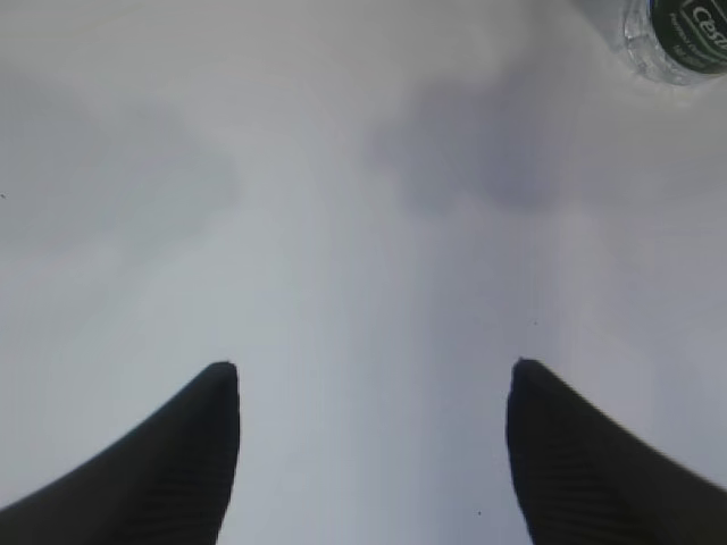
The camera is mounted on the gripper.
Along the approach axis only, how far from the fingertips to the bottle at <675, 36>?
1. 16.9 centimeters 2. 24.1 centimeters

1

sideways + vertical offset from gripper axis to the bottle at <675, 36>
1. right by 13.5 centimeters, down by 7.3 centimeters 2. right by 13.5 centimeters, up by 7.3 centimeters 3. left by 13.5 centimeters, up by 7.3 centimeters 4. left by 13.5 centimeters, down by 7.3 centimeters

2

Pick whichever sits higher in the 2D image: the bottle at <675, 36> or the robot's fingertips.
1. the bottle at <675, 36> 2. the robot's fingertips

1

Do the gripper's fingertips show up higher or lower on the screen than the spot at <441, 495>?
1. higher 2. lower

1

